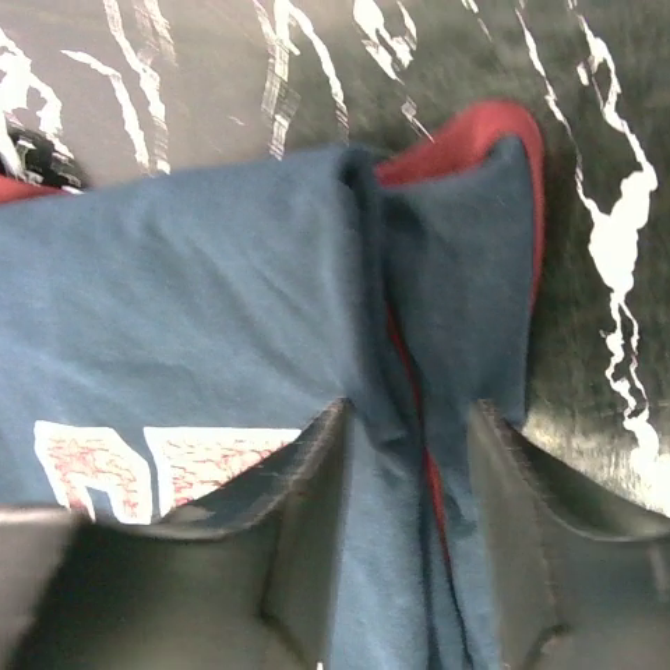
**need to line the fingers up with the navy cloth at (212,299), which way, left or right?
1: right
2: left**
2

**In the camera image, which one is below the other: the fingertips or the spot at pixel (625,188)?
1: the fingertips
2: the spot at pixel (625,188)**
1

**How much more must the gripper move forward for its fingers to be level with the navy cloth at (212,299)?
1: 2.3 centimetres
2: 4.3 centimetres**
1

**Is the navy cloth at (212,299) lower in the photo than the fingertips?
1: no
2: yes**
1

